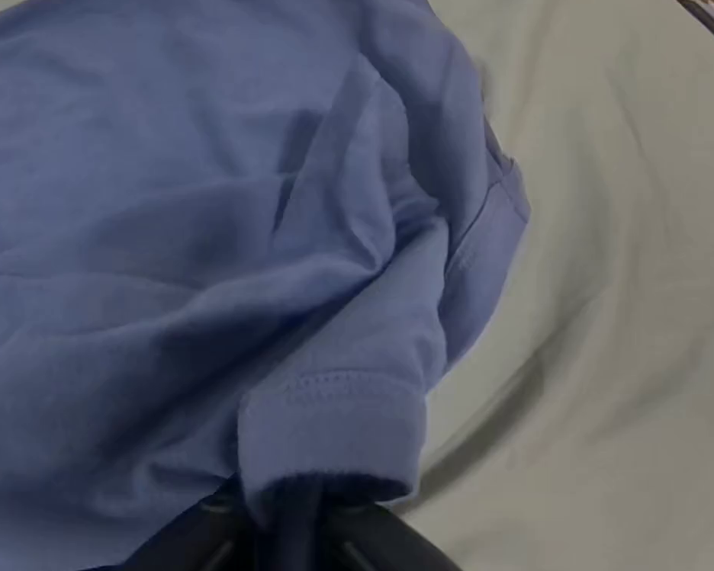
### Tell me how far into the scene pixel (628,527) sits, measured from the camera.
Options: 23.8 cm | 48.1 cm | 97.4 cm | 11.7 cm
11.7 cm

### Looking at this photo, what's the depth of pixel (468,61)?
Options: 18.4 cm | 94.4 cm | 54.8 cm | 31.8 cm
18.4 cm

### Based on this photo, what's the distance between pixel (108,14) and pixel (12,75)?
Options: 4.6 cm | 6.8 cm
6.8 cm

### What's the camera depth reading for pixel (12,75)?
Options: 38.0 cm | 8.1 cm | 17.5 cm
17.5 cm

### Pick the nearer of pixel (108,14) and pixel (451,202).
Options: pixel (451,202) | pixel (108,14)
pixel (451,202)

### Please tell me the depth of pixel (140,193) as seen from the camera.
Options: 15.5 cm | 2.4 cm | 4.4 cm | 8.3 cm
15.5 cm

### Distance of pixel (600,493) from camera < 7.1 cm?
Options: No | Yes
No

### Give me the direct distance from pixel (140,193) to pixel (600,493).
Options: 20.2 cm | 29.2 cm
20.2 cm

